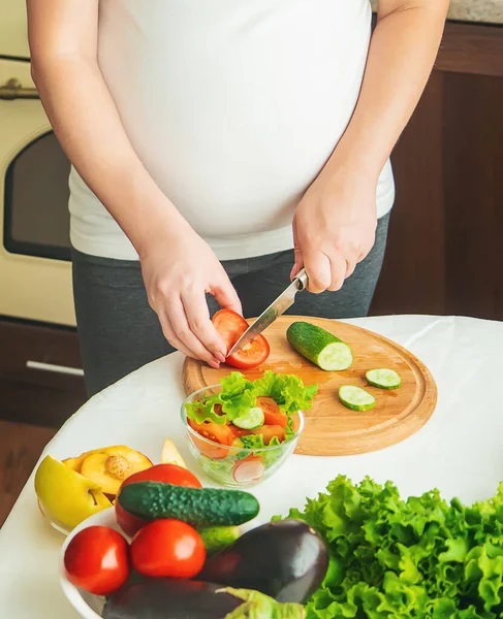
bigger of the salad greens at (248, 395) and the whole red tomato at (153, 477) = The salad greens.
true length of the cucumber at (188, 503) = 11.2 cm.
which nearer the whole red tomato at (153, 477) or the kitchen knife at (273, 312) = The whole red tomato.
